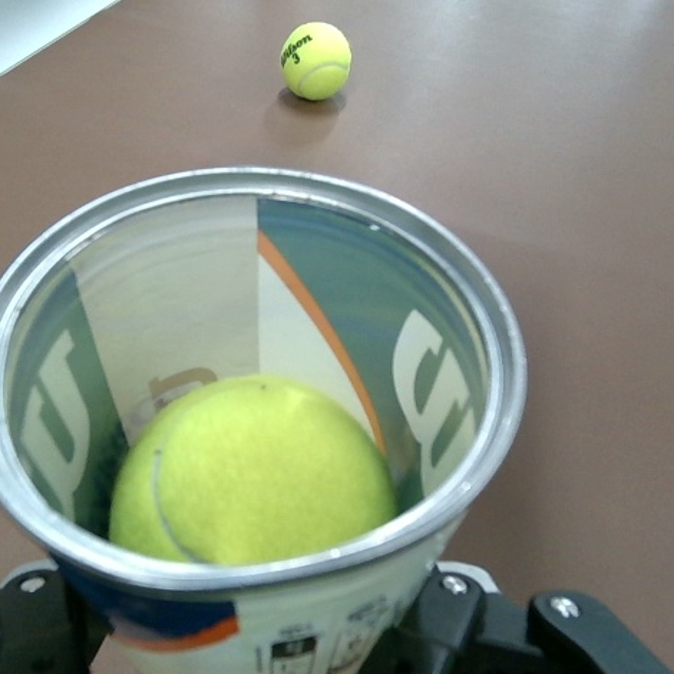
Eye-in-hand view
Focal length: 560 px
Teleop here, how wide is the loose ball so I can set the jaws?
65 millimeters
